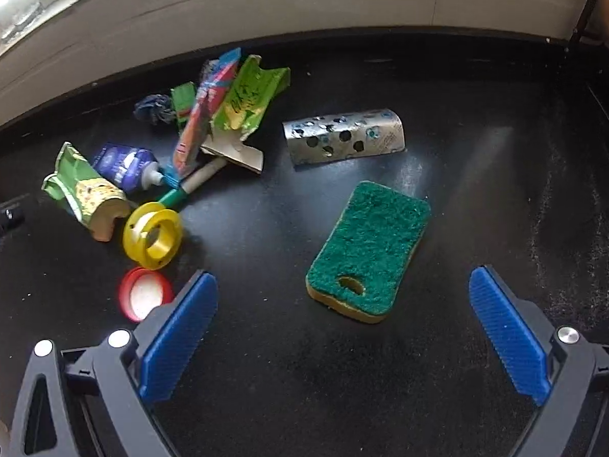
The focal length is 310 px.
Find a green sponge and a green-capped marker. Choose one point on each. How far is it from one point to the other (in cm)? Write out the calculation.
Green sponge: at (369, 248), depth ~ 22.3 cm
Green-capped marker: at (190, 186), depth ~ 27.4 cm
Gap in the image plane ~ 17.2 cm
Depth gap = 27.4 - 22.3 = 5.1 cm
Total distance = sqrt(gap in the image plane**2 + depth gap**2) = sqrt(17.2**2 + 5.1**2) = 17.9 cm
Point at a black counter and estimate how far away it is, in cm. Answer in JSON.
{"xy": [521, 176], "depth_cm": 28.2}
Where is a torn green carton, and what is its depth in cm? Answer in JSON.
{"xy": [246, 104], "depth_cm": 30.4}
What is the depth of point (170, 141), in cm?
31.8
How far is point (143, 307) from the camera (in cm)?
21.8
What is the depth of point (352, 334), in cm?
21.8
